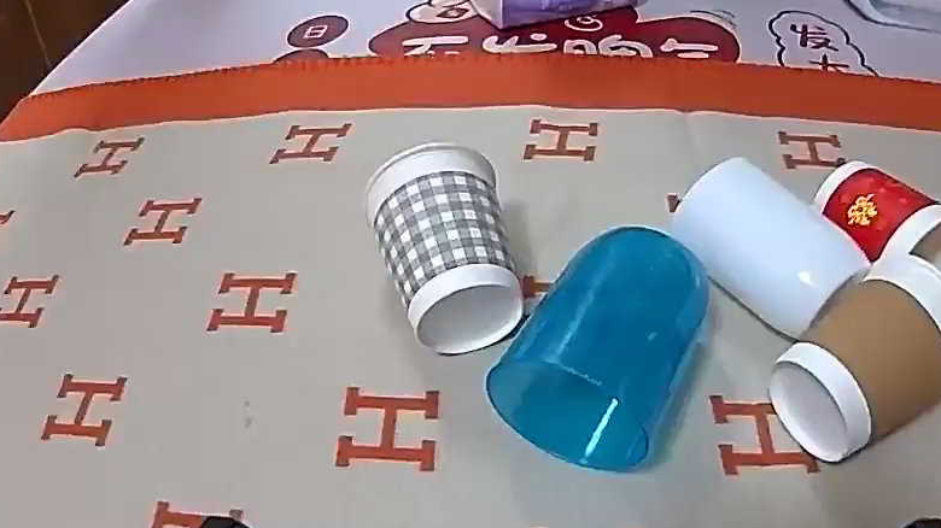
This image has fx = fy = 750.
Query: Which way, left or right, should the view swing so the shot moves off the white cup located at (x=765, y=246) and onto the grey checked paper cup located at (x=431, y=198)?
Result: Left.
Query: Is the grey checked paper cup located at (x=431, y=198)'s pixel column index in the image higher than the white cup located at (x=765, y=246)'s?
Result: No.
